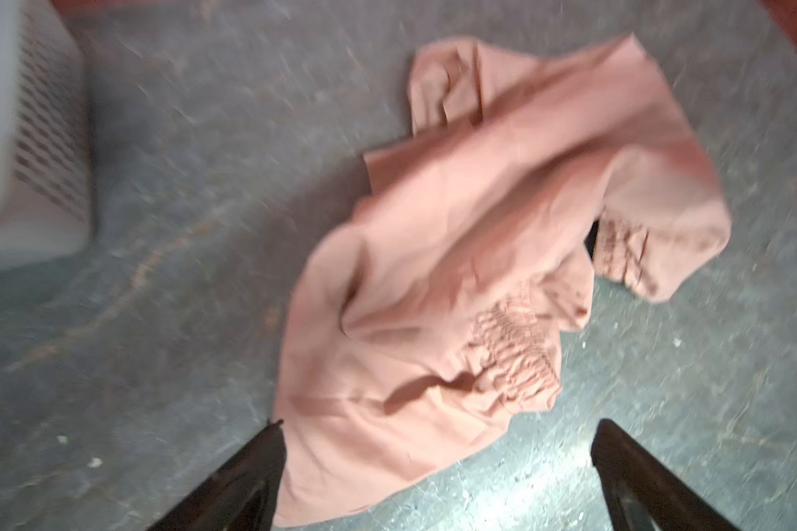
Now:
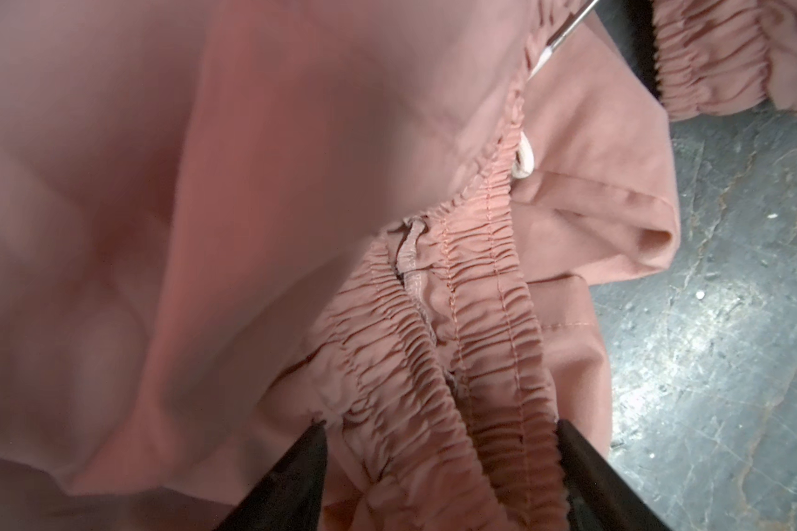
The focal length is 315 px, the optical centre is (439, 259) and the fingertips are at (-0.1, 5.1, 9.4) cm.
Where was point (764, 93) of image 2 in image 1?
[623, 278]
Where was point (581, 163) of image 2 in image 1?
[562, 276]
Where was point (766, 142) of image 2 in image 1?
[620, 297]
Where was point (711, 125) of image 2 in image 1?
[604, 282]
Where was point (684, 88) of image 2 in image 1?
[600, 264]
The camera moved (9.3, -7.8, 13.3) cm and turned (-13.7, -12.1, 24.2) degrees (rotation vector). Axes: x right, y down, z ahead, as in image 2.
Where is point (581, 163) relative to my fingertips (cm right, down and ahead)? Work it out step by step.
Same point in image 1: (562, 276)
Lens distortion: small, but non-square pixels can throw off triangulation
Estimated depth ≈ 10.8 cm
Right of the camera ≈ 4.9 cm
Down from the camera ≈ -3.1 cm
Offset = (right, down, depth) − fingertips = (4.9, -3.1, 10.8) − (-0.1, 5.1, 9.4) = (5.0, -8.2, 1.4) cm
Between the fingers? no
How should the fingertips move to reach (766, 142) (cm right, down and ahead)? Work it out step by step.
Same point in image 1: (620, 297)
Lens distortion: small
Without the rotation = (620, 297) rotated by (13.7, 12.1, -24.2) degrees = (711, 114)
Shift in x = 711 − 766 = -55 px
Pixels from centre = 711 − 439 = 272 px
Depth = (focal length × move right − pixels from centre × move ahead) ÷ shift = (315 × 9.3 − 272 × 13.3) ÷ (-55) = (2929.5 − 3617.6) ÷ (-55) = -688.1 ÷ (-55) = 12.5 cm
Right of the camera ≈ 13.0 cm
Down from the camera ≈ -4.4 cm
Offset = (right, down, depth) − fingertips = (13.0, -4.4, 12.5) − (-0.1, 5.1, 9.4) = (13.1, -9.5, 3.1) cm
Between the fingers? no
